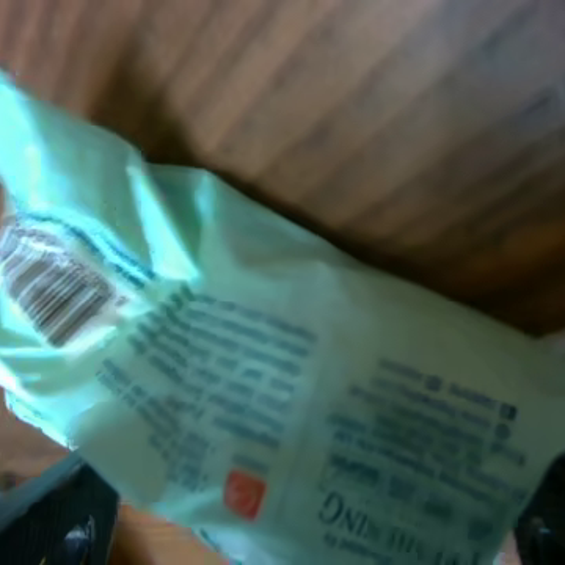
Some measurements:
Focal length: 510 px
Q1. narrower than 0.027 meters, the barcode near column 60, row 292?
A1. yes

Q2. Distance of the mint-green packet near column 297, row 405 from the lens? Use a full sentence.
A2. The mint-green packet near column 297, row 405 is at a depth of 0.08 meters.

